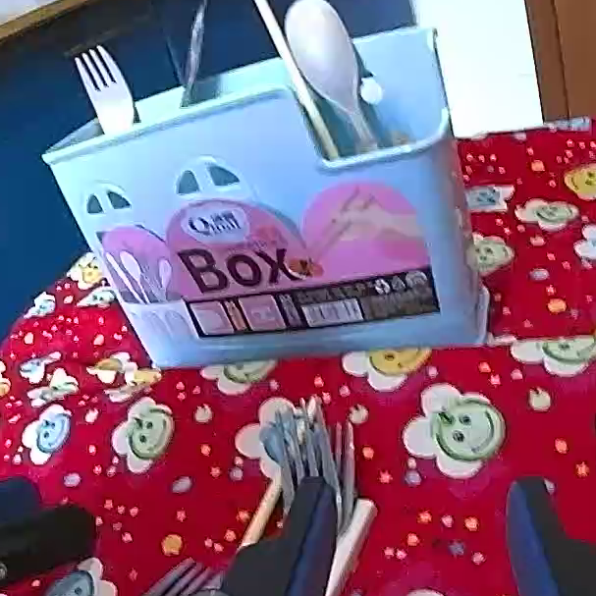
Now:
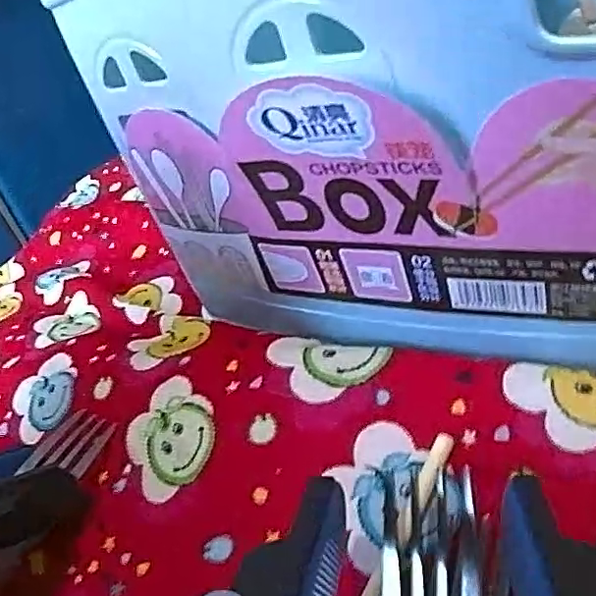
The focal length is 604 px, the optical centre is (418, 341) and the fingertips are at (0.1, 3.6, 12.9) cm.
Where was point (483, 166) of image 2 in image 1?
[308, 236]
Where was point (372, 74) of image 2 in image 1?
[244, 194]
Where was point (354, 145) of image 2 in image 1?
[240, 235]
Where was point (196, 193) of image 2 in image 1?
[150, 277]
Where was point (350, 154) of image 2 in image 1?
[238, 240]
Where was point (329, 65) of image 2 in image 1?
[222, 191]
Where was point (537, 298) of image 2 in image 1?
[355, 310]
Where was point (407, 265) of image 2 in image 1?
[279, 303]
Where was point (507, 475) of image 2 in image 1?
[349, 410]
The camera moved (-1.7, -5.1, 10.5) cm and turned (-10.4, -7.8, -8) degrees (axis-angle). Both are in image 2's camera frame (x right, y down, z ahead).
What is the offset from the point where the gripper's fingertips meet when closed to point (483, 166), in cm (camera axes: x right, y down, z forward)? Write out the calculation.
Match in image 1: (308, 236)
Lens distortion: small
Without the rotation = (308, 236) rotated by (10.4, 7.8, 8) degrees = (412, 111)
Shift in x = 412 - 483 = -71 px
Pixels from centre = 412 - 418 = -6 px
Depth = (focal length × move right - pixels from centre × move ahead) / shift = (604 × (-1.7) - (-6) × 10.5) / (-71) = (-1026.8 - (-63)) / (-71) = -963.8 / (-71) = 13.6 cm
Right of the camera ≈ 1.5 cm
Down from the camera ≈ -4.1 cm
From the fingertips = (right, down, depth) - fingertips = (1.5, -4.1, 13.6) - (0.1, 3.6, 12.9) = (1.4, -7.7, 0.7) cm
Is that point where the fingertips would close? no
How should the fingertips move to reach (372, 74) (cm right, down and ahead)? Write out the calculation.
Match in image 1: (244, 194)
Lens distortion: too large to triangulate
Depth by eye ≈ 11.7 cm
Right of the camera ≈ -0.9 cm
Down from the camera ≈ -5.6 cm
From the fingertips = (right, down, depth) - fingertips = (-0.9, -5.6, 11.7) - (0.1, 3.6, 12.9) = (-1.0, -9.2, -1.2) cm
Is that point where the fingertips would close? no
